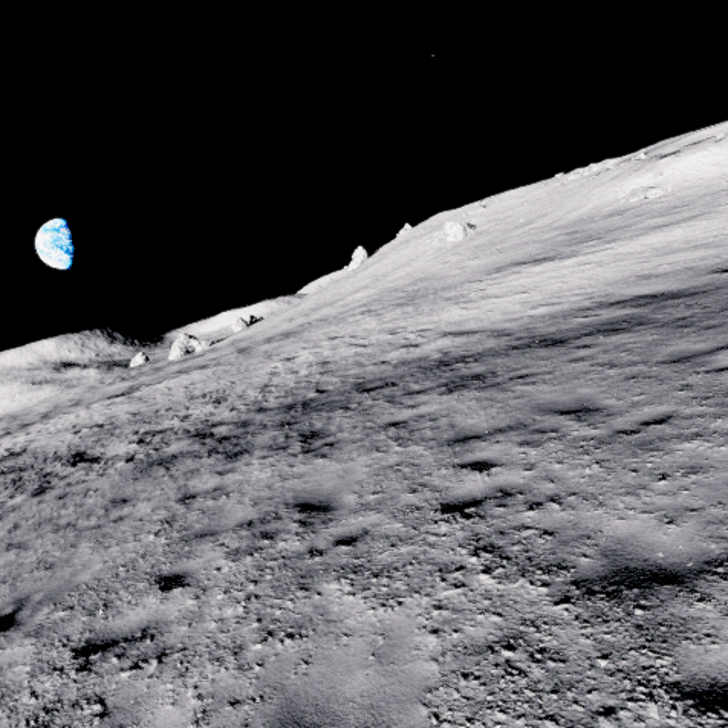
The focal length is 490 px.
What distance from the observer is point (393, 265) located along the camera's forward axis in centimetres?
5946

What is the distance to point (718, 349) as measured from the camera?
308 inches

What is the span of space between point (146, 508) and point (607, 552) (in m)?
8.37

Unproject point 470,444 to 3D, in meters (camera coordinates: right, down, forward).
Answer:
(1.63, 1.22, 7.33)

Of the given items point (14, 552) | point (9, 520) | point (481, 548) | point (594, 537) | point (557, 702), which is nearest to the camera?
point (557, 702)

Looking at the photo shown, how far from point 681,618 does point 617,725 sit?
3.04 feet

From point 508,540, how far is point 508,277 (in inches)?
952

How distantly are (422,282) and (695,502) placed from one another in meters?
36.2

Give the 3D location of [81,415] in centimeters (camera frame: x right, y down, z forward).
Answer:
(-1873, 345, 3405)

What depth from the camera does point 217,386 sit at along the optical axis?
25.5 m

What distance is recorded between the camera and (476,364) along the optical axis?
41.1 ft

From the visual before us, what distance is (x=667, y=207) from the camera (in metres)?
29.2

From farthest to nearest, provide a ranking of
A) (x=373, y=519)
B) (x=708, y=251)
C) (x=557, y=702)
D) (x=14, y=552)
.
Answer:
(x=708, y=251)
(x=14, y=552)
(x=373, y=519)
(x=557, y=702)

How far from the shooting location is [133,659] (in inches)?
189

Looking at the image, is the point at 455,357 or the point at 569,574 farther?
the point at 455,357

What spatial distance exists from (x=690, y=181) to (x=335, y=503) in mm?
37095

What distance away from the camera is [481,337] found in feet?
52.3

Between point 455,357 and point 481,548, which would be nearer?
point 481,548

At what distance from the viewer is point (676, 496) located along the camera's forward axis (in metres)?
4.39

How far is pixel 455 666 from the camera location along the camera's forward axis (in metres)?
3.39

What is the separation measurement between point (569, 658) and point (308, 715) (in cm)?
184

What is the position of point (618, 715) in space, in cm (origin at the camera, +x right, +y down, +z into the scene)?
(144, 198, 266)
